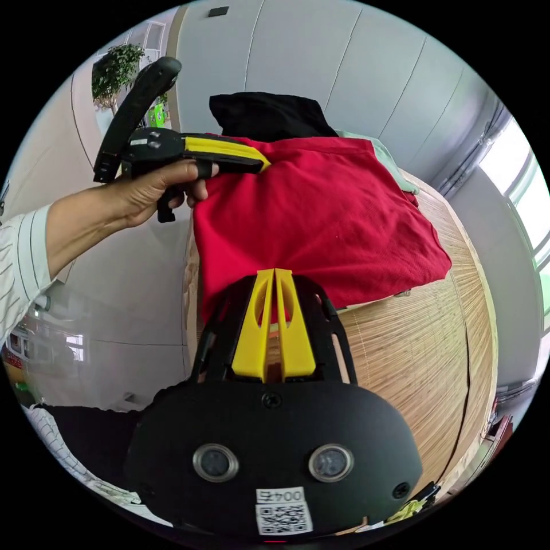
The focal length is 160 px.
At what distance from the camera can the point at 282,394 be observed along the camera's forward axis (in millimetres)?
46

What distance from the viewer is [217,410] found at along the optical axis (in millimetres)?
41

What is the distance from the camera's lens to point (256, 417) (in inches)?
1.56

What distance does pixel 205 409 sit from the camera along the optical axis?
0.131 ft

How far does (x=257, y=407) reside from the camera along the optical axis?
0.139ft

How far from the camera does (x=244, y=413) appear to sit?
0.132ft

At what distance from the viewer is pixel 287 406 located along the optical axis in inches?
1.68

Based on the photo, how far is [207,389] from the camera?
0.046m

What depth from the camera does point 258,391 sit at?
4.7cm
